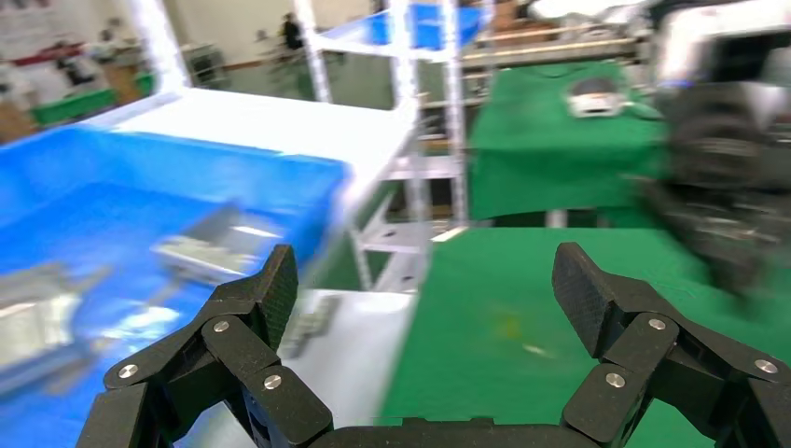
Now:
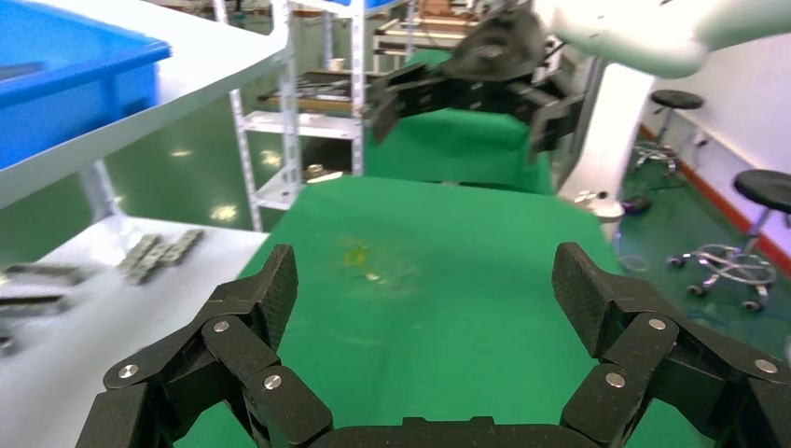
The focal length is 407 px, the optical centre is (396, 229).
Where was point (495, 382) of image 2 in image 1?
out of view
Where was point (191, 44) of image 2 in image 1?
[333, 132]
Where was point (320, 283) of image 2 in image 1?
[482, 368]
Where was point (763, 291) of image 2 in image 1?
out of view
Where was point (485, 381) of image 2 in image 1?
out of view
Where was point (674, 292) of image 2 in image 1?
out of view
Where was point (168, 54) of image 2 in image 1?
[346, 170]
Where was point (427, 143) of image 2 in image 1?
[530, 174]
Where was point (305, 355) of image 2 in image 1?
out of view
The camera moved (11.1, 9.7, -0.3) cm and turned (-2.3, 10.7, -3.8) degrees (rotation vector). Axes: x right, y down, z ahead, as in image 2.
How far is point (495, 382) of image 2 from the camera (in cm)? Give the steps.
In image 1: out of view, so can't triangulate
Depth: about 46.9 cm
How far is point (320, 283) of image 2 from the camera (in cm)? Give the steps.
In image 1: (482, 368)
Lens distortion: small
With the camera's turn undone = (482, 368) rotated by (2.3, -10.7, 3.8) degrees = (396, 350)
Disparity in x = 396 - 320 = 76 px
Pixels from centre = 396 - 396 = 0 px
Depth = (focal length * move right - pixels from centre * move ahead) / disparity = (407 * 11.1 - 0 * (-0.3)) / 76 = (4517.7 - 0) / 76 = 4517.7 / 76 = 59.4 cm
